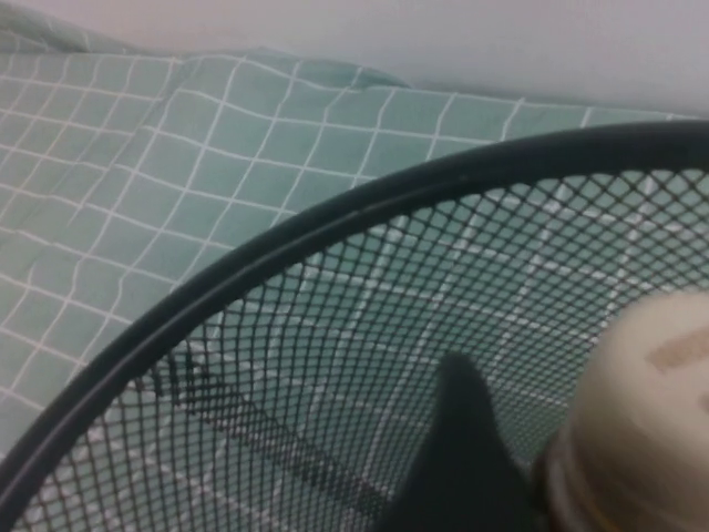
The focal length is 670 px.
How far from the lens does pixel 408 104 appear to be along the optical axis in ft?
1.692

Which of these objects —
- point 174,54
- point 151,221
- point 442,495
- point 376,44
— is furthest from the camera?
point 174,54

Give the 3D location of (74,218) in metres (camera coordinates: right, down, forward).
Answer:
(-0.247, -0.055, 0.603)

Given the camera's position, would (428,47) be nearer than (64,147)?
Yes

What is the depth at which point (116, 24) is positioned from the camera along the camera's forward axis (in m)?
0.642

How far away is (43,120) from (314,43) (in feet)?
1.123

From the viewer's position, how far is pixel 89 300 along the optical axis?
546 mm

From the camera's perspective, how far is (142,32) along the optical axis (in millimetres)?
633

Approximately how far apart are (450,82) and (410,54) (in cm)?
3.5

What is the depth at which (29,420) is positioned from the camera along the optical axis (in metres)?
0.508

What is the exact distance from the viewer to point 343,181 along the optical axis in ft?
1.673

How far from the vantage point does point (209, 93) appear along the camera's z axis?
598 millimetres

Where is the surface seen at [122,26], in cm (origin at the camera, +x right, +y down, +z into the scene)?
(-21.7, -24.0, 64.0)

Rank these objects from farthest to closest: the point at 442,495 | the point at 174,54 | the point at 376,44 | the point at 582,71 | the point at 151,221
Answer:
the point at 174,54 > the point at 151,221 > the point at 376,44 > the point at 582,71 > the point at 442,495

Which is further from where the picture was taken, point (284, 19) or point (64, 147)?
point (64, 147)

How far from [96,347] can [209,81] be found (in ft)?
0.830

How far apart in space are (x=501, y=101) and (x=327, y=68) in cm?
15.8

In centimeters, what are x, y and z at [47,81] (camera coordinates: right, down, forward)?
(-33.7, -22.0, 74.8)

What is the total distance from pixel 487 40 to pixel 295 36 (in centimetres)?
17.5

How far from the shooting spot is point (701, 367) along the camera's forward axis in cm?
11.6

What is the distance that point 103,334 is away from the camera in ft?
1.718

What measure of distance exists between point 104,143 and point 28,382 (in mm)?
244
